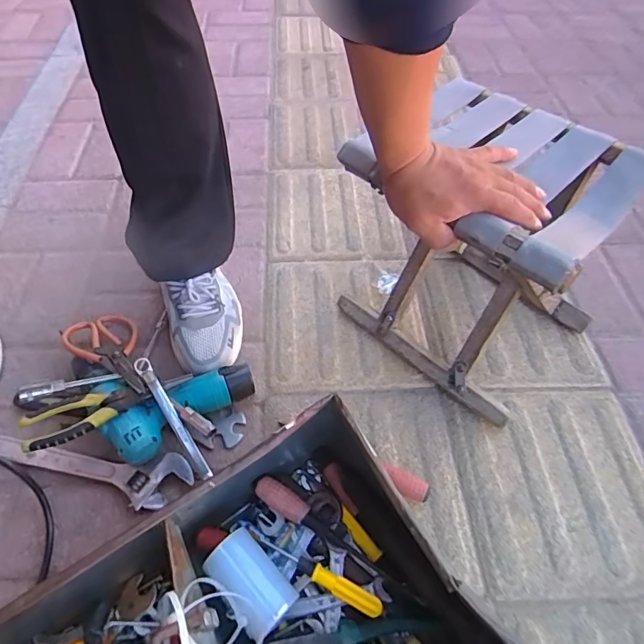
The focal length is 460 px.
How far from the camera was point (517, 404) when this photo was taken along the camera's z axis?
2.102 ft

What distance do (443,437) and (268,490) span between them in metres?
0.24

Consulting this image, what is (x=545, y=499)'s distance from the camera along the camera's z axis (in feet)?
1.86

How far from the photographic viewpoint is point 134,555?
0.51 metres

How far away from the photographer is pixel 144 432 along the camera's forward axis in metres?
0.55

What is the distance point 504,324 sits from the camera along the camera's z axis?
2.316 feet

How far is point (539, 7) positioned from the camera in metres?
1.51

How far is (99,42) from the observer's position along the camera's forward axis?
0.45 meters

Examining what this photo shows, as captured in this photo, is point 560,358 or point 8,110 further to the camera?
point 8,110

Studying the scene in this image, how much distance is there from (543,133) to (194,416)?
0.57 m

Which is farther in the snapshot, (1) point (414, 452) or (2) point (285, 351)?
(2) point (285, 351)

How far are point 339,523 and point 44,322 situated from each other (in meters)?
0.53

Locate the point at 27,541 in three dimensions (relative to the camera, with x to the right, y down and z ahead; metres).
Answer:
(-0.341, 0.252, 0.528)

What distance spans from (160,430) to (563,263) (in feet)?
1.59

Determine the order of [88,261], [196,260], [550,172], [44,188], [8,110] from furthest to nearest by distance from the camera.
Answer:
[8,110] > [44,188] > [88,261] > [196,260] > [550,172]

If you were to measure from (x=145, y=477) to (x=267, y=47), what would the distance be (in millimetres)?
1171

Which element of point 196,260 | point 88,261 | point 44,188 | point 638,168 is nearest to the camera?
point 638,168

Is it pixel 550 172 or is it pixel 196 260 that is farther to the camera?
pixel 196 260

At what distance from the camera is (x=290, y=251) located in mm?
804

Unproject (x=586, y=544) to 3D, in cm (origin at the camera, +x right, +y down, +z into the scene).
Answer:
(29.7, 24.9, 54.2)

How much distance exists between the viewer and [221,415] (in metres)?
0.62

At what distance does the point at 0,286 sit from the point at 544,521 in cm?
86.4

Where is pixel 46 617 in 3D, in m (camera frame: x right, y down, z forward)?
(-0.279, 0.297, 0.467)
